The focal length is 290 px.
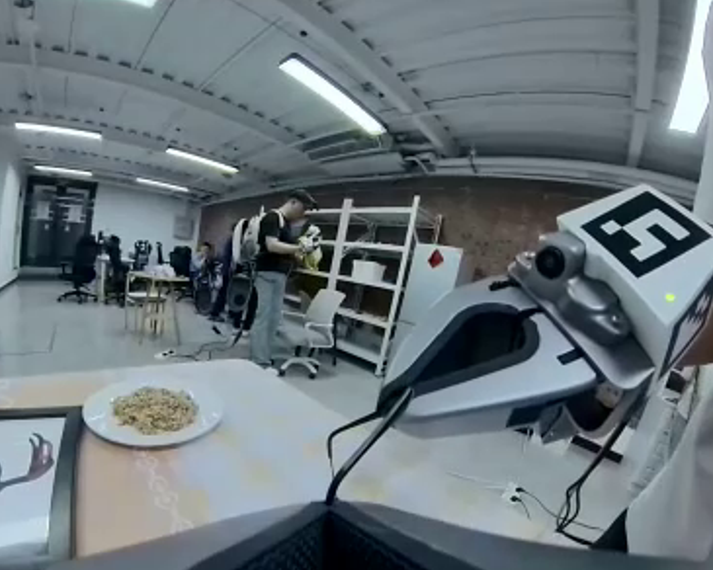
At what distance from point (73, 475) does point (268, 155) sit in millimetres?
5174

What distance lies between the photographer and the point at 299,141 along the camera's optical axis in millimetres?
4060

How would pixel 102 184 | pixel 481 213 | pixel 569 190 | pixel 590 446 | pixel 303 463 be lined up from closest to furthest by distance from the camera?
1. pixel 303 463
2. pixel 590 446
3. pixel 569 190
4. pixel 481 213
5. pixel 102 184

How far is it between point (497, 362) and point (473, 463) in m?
2.10

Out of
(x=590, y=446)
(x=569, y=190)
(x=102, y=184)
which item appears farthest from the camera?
(x=102, y=184)

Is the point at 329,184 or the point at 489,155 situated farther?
the point at 329,184

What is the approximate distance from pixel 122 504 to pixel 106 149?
620.7cm

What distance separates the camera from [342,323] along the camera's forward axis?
13.046ft

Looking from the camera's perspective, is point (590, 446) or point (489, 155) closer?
point (590, 446)

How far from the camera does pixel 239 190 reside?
5671 mm

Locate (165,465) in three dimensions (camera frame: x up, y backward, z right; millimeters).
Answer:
(-148, -186, -164)

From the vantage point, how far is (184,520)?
0.14 meters

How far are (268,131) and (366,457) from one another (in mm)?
4348

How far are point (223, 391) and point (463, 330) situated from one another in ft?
1.08

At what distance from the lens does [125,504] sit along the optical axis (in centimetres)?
13.1

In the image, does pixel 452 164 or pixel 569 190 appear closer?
pixel 569 190

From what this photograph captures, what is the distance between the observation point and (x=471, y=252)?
3445 millimetres

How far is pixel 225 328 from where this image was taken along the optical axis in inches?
142.46

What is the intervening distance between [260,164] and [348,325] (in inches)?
131.04

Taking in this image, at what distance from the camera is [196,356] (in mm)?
2562

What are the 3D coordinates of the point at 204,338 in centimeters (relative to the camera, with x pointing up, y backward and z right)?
(-58.2, -315.2, -180.2)

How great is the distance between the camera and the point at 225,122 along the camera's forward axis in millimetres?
3646

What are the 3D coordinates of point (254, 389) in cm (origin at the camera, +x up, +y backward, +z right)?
(-14.8, -38.6, -14.7)
